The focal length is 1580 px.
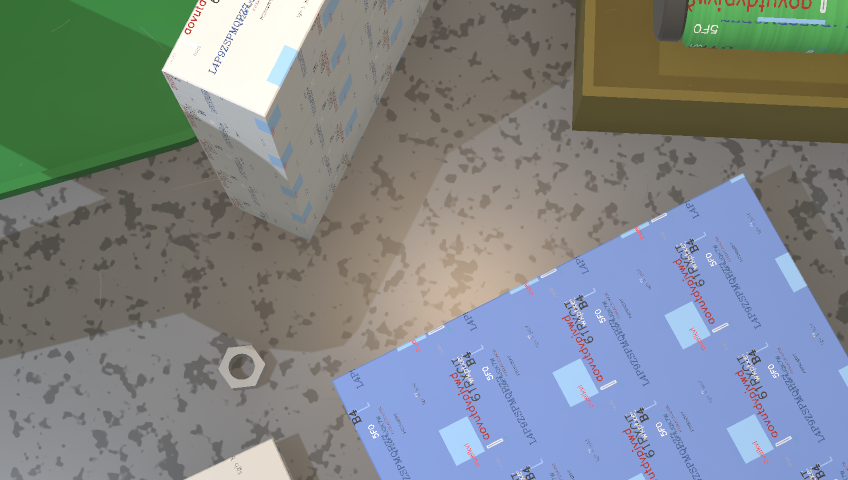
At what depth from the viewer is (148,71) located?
1.036 metres

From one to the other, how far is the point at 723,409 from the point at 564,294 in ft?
0.380

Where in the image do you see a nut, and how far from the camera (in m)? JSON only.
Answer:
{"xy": [228, 364], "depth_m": 0.984}

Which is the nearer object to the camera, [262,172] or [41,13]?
[262,172]

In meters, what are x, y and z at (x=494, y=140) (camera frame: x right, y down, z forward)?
(0.046, -0.065, 1.028)

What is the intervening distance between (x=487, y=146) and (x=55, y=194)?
0.925ft

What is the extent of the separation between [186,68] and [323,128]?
0.507 feet

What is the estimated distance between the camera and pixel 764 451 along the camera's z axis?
3.051 feet

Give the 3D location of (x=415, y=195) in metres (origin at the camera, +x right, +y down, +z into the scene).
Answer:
(-0.005, -0.029, 1.020)

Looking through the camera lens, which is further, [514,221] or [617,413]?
[514,221]

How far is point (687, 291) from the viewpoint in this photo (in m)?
0.951

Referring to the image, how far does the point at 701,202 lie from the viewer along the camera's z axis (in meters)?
0.963

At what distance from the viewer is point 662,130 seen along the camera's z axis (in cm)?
101.8

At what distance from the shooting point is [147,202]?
1020 mm

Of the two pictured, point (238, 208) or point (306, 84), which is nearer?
point (306, 84)

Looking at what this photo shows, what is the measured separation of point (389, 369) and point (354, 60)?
186 millimetres

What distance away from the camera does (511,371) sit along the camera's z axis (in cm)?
94.1

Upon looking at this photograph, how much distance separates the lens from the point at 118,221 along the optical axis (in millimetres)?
1018
